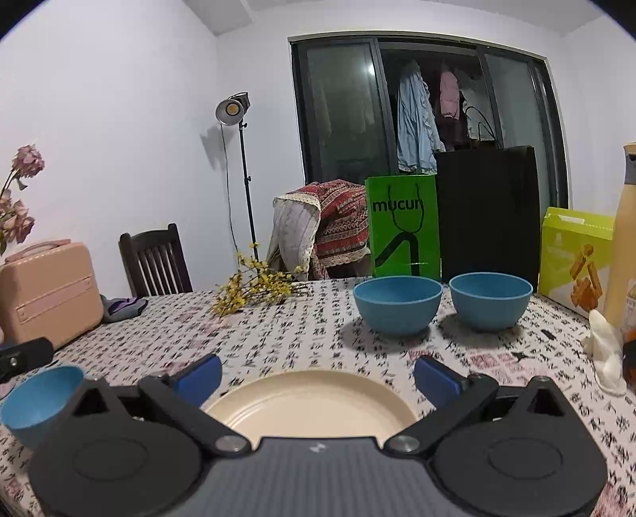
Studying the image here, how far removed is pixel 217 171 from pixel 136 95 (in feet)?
3.237

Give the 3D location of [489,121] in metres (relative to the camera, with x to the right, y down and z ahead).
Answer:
(1.788, -1.744, 2.362)

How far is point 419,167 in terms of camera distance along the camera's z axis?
2.563m

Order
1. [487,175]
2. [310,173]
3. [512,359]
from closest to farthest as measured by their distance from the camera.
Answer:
[512,359], [487,175], [310,173]

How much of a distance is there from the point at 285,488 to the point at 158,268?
4.510 ft

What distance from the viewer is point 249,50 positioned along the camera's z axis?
1771 millimetres

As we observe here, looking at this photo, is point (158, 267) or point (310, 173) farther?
point (310, 173)

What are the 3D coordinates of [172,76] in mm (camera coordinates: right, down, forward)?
(-871, -1245, 1258)

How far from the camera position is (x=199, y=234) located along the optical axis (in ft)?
5.576

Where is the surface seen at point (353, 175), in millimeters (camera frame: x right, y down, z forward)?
(264, -868, 2181)

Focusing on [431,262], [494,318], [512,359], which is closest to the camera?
[512,359]

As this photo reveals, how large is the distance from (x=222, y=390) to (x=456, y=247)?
0.618 metres

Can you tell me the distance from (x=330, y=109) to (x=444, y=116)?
46.96 inches

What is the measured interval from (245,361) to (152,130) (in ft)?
4.474

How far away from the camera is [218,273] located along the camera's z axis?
1.931 metres

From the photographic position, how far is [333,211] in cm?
127.1

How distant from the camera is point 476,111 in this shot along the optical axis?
94.49 inches

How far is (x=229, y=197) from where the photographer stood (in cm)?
193.9

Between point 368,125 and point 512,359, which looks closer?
point 512,359

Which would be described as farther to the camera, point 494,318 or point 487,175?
point 487,175

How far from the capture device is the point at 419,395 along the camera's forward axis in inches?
12.74

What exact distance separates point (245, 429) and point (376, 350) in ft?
0.801

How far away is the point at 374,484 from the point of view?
4.4 cm
